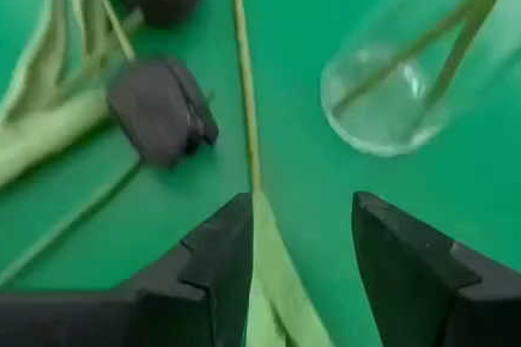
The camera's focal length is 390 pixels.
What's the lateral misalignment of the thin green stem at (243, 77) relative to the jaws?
left: 0.020 m
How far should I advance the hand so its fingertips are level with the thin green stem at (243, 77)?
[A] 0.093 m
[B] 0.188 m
A
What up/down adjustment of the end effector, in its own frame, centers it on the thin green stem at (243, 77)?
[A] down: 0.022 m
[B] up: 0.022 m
B
